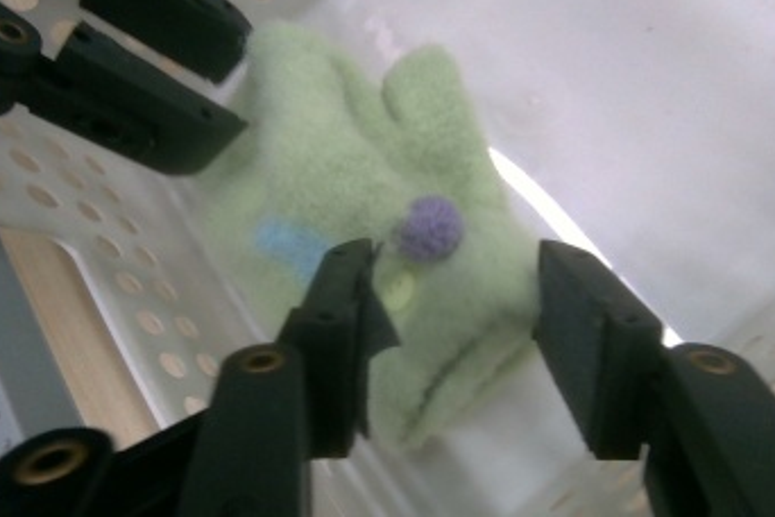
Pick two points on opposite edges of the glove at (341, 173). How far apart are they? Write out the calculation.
Actual size ≈ 10.3 cm
Edges: (270, 23), (456, 416)
Size in pixels = √((456 − 270)² + (416 − 23)²) = 435 px
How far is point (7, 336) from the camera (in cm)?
10.4
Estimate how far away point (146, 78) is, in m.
0.108
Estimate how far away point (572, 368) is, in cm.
8.5
